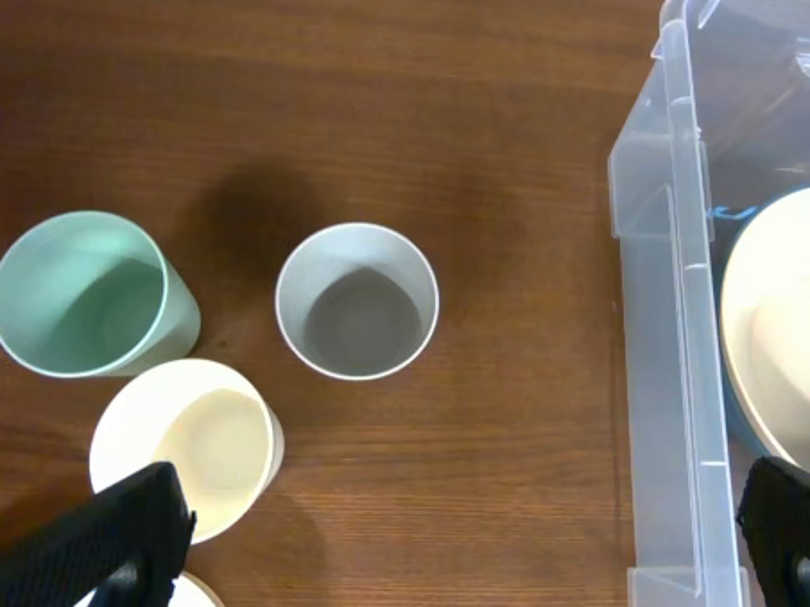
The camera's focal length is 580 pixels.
How far do the fingertips need to slide left or right to match up with the teal cup at 94,308?
(A) right by 21.4 cm (B) left by 21.4 cm
B
How far in the gripper's pointing direction does the teal cup at 94,308 lie beyond the fingertips?
(A) 8.6 cm (B) 13.7 cm (C) 5.4 cm (D) 21.9 cm
D
